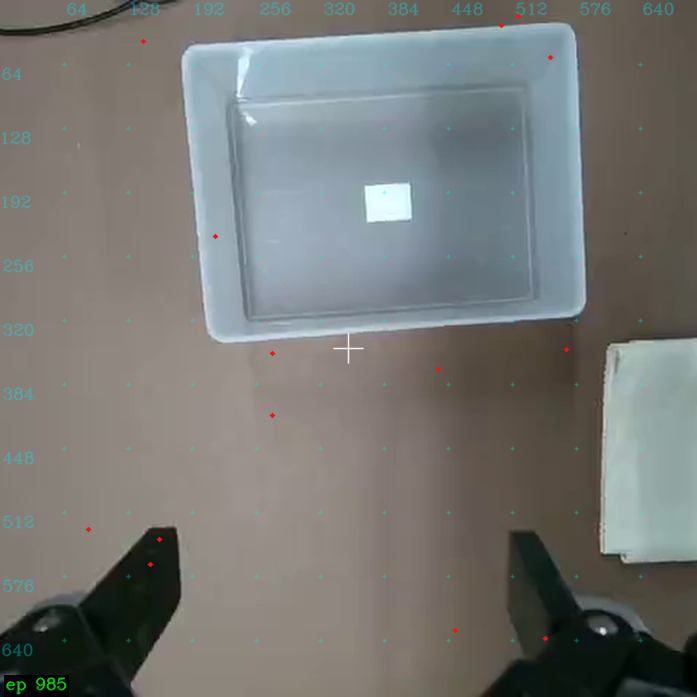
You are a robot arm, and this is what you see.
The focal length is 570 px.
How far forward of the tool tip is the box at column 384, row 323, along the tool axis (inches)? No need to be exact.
13 inches in the pointing direction.
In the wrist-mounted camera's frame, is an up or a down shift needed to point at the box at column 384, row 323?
Up in the wrist-cam view.
